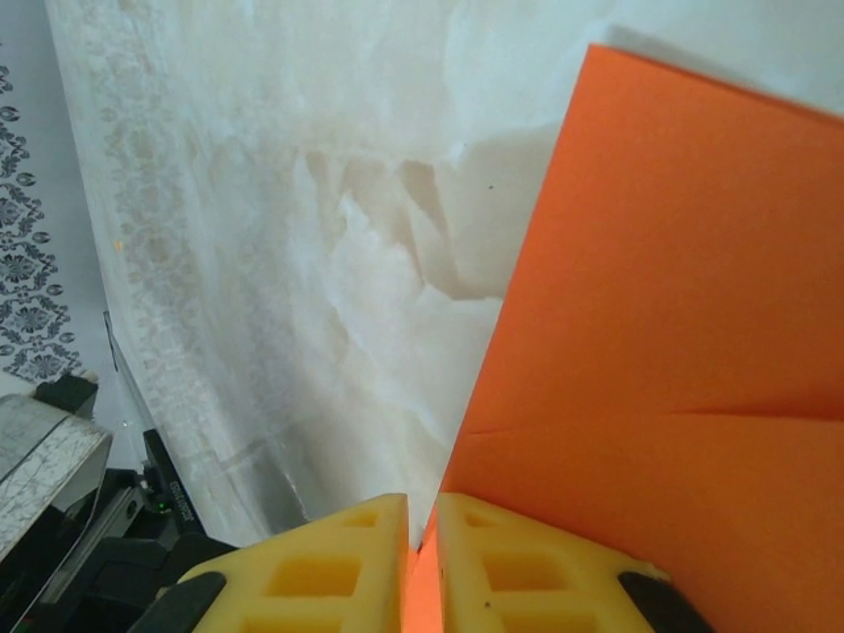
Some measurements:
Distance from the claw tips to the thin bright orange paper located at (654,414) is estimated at 4.9 cm.
